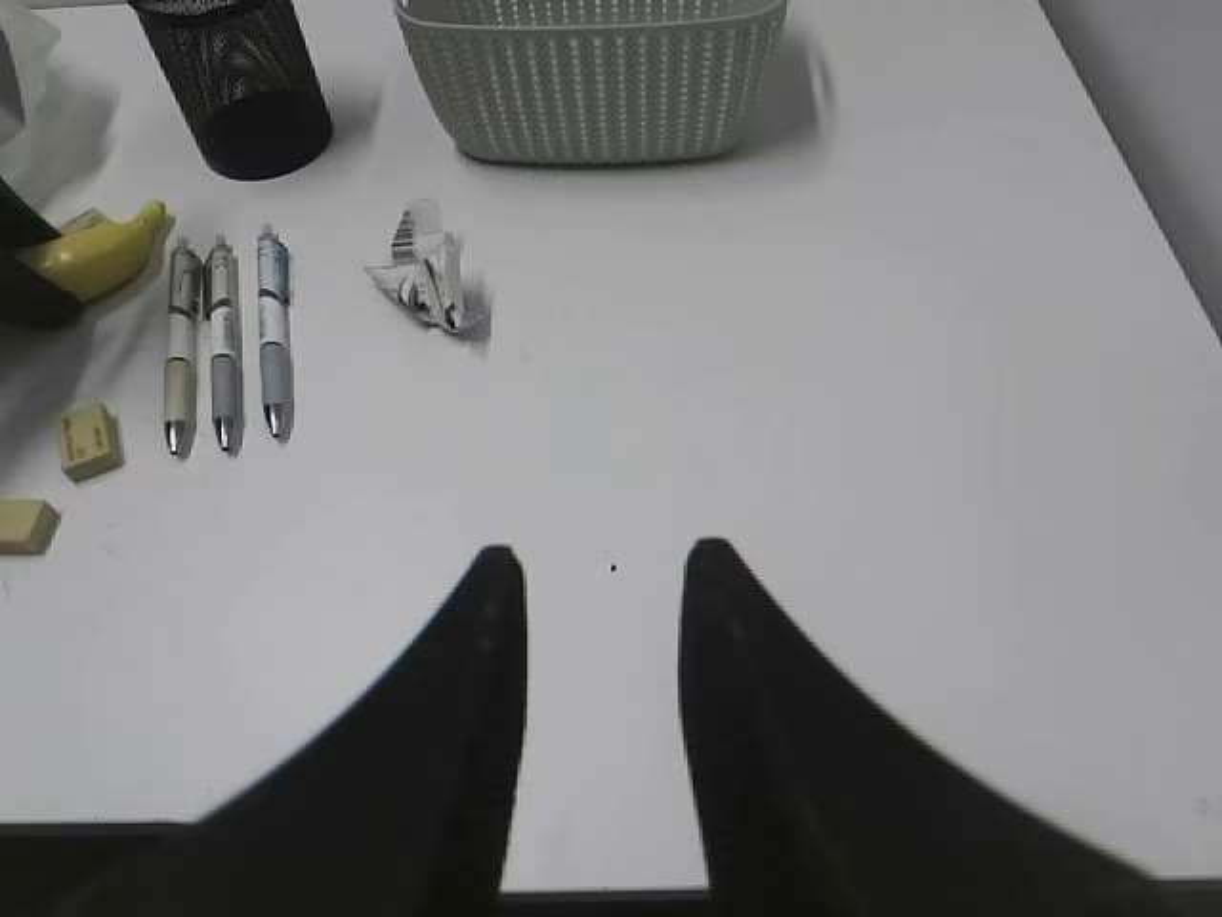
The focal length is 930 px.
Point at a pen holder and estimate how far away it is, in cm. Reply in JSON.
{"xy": [231, 56], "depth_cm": 48.7}
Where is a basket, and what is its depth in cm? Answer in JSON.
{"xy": [531, 81], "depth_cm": 47.1}
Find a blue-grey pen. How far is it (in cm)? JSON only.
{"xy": [273, 256], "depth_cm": 48.7}
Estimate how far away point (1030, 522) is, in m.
0.371
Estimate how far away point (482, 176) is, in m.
0.523
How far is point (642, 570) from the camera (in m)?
0.368
